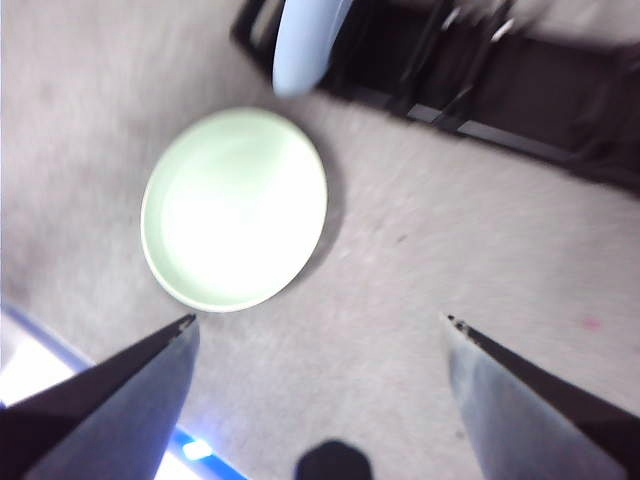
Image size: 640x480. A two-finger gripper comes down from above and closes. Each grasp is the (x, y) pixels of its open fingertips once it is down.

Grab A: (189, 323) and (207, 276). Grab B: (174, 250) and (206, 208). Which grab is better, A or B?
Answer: A

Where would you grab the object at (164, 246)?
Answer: [[156, 292], [187, 249]]

